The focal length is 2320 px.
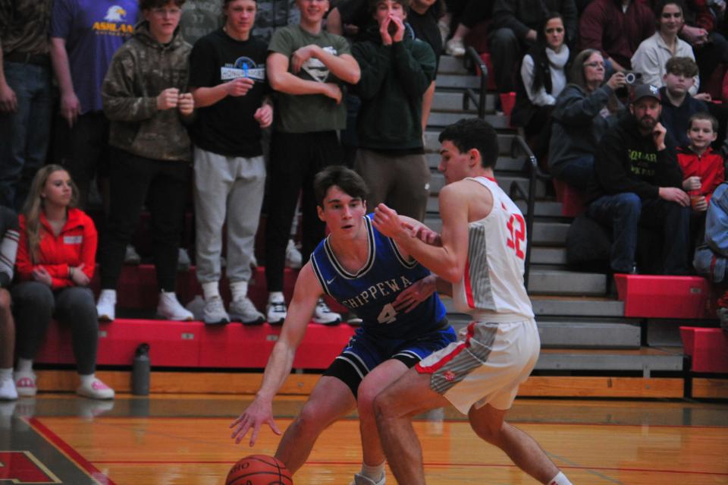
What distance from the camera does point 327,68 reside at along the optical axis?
15.5m

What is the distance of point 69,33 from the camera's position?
15.9 meters

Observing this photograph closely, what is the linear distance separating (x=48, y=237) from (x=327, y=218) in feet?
17.9

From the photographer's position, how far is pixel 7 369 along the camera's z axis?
14.6m

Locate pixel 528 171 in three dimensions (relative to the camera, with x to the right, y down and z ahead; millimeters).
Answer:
(1407, -601, 19812)

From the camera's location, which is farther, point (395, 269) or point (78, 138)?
point (78, 138)

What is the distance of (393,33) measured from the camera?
615 inches

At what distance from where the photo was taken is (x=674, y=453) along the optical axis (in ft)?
42.7

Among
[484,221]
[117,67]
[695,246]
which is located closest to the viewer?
[484,221]

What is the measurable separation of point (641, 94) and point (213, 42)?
3.92 meters

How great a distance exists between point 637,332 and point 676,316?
325 mm

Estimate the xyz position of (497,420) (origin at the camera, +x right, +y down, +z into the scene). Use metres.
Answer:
(0.56, 0.75, 9.77)

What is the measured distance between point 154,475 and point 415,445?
2286mm

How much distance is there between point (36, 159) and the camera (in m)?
15.9

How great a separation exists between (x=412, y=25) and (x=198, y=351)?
305 cm

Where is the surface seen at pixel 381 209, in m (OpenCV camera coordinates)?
(0.07, -0.13, 9.16)

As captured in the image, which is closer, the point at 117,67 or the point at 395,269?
the point at 395,269

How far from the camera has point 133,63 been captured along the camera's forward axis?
1529 cm

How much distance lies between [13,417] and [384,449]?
487 cm

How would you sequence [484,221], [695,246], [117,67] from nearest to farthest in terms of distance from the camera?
[484,221]
[117,67]
[695,246]

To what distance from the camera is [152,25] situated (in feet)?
50.4

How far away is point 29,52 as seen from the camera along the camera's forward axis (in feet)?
51.5

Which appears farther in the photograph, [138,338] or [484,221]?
[138,338]
